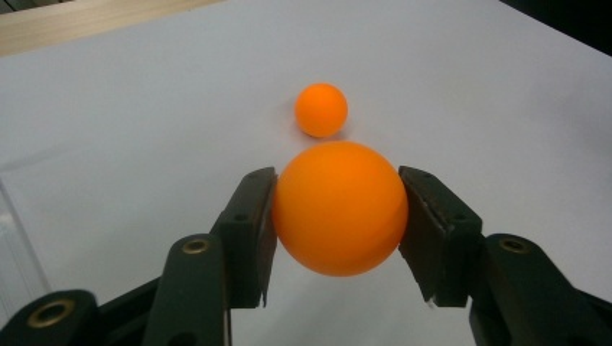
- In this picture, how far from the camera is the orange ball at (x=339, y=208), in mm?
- 68 millimeters, roughly.
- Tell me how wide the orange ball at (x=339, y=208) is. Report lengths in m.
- I'd put it at 0.034 meters.
